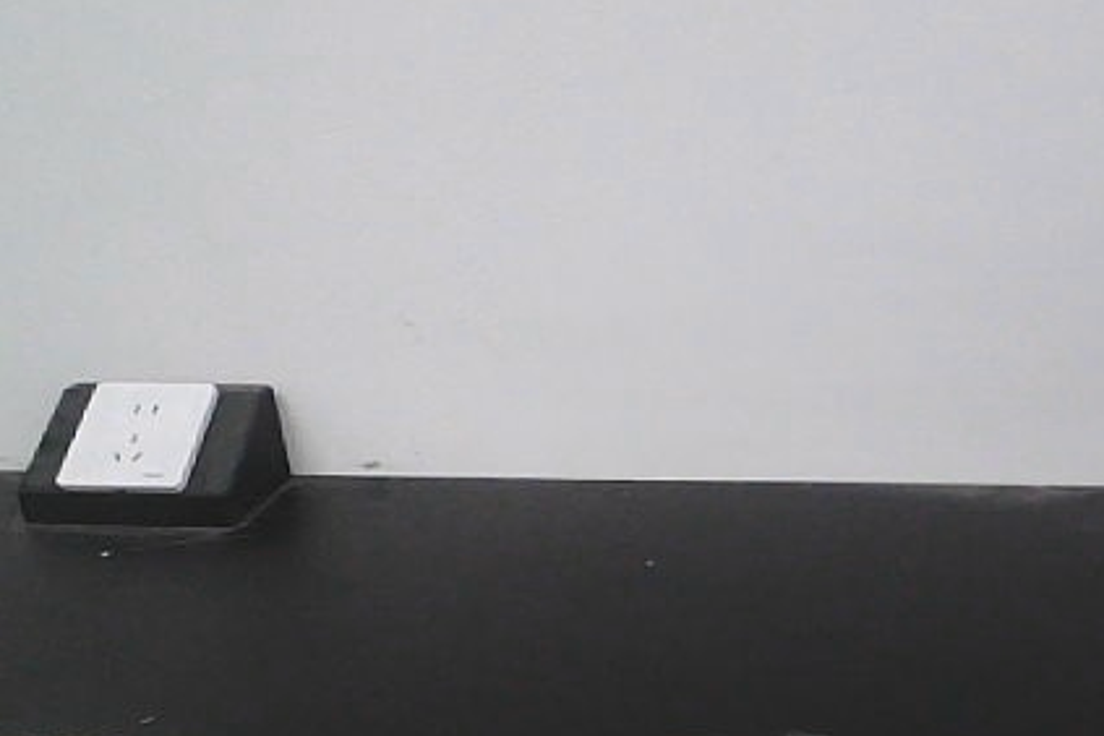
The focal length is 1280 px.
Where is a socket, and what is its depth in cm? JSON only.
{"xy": [144, 447], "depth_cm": 86.3}
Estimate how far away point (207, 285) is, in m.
0.875
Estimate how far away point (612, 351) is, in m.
0.871
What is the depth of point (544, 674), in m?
0.672
